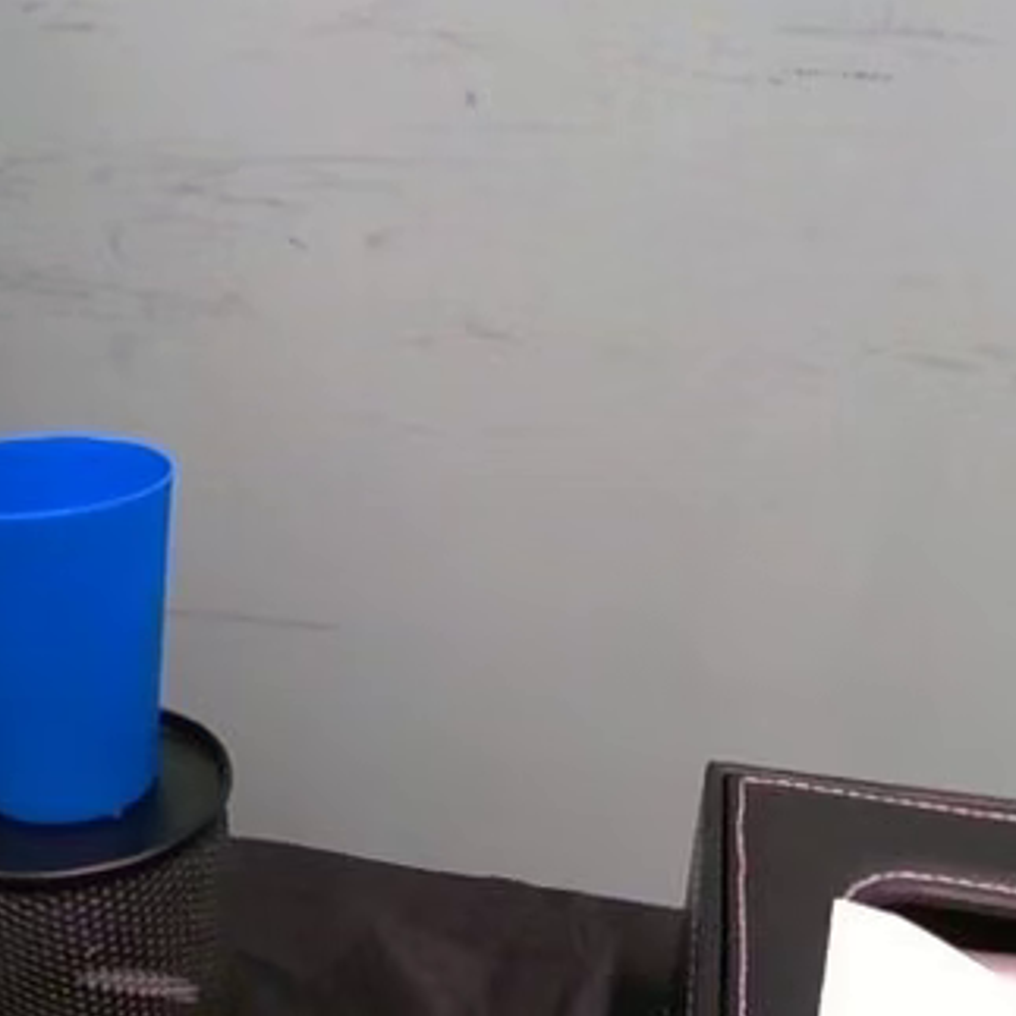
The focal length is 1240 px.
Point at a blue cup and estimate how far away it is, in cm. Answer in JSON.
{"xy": [36, 530], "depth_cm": 25.6}
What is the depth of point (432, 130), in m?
0.62
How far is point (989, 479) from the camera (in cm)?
64.0
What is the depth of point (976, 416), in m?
0.63
